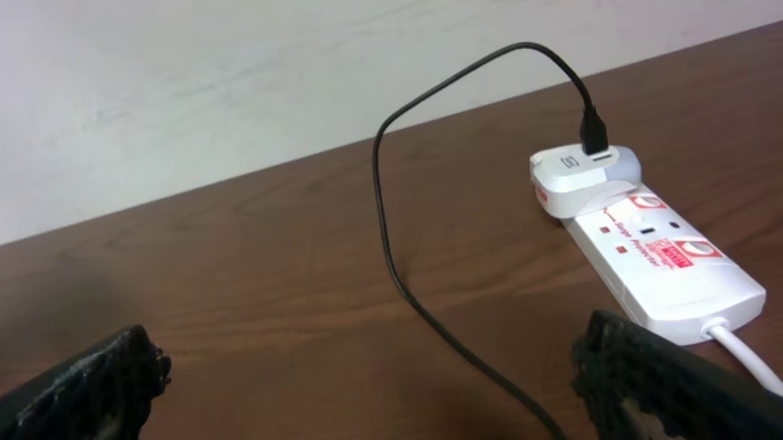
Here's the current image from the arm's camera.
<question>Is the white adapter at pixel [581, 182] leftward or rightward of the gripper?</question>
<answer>right</answer>
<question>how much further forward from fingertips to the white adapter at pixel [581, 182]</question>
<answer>20.9 centimeters</answer>
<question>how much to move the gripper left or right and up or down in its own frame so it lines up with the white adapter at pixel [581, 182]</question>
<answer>right 15.7 centimeters, down 4.2 centimeters</answer>
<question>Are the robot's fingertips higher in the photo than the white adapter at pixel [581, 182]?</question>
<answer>no</answer>
